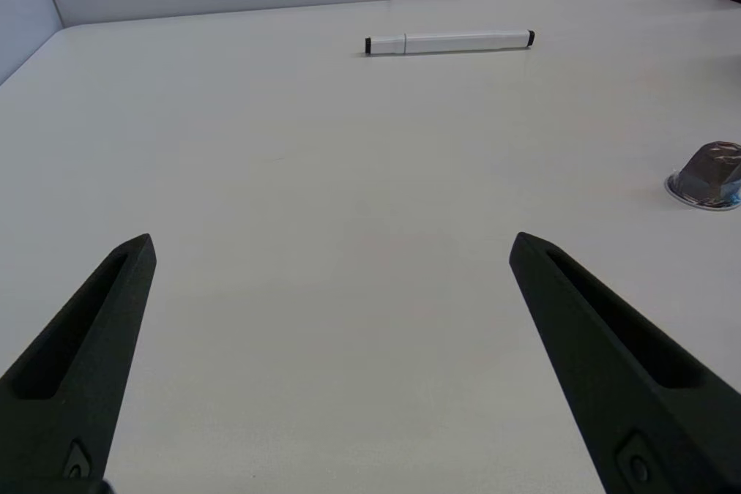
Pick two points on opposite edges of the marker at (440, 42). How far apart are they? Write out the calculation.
Actual size ≈ 15.3 cm
Edge pixels: (365, 45), (533, 40)
Size in pixels = √((533 - 365)² + (45 - 40)²) = 168 px
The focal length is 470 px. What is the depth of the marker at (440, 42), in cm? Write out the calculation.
Depth = focal length × actual size / size in pixels = 470 × 15.3 / 168 = 42.8 cm
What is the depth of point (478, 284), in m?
0.229
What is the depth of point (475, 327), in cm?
21.1
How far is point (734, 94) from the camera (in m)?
0.345
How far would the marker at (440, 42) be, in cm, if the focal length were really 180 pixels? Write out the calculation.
Depth = focal length × actual size / size in pixels = 180 × 15.3 / 168 = 16.4 cm
